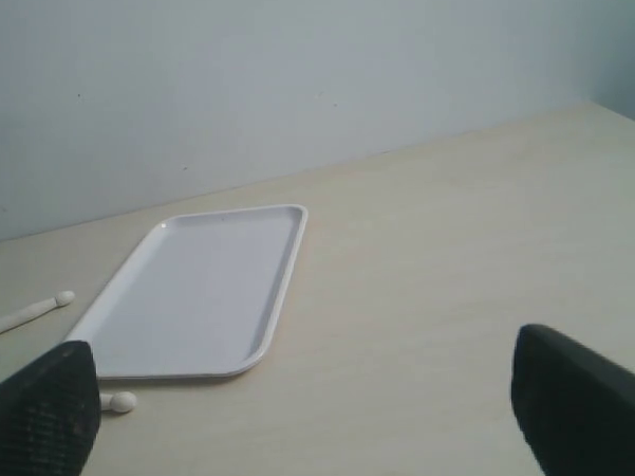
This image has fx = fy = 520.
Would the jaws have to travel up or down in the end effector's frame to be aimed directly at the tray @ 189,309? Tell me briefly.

Shift down.

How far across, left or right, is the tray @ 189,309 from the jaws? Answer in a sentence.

Centering the tool tip on the tray @ 189,309 calls for a sideways translation of 0.096 meters left.

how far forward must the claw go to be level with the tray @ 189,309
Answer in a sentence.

Along the tool axis, the tray @ 189,309 sits beyond the tool tip by 0.329 meters.

